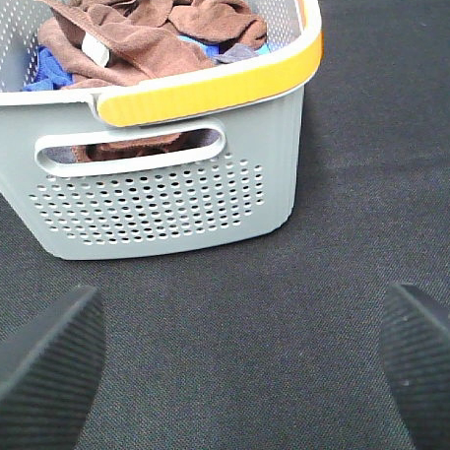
Hand cam up/down from the gripper axis for the blue cloth at (46, 66) = up
required lateral move for the blue cloth at (46, 66) = left
hand lateral shift for the reddish-brown towel at (140, 32) = 8.5 centimetres to the left
fingertip distance (the grey perforated basket at (164, 189)) = 24.2 centimetres
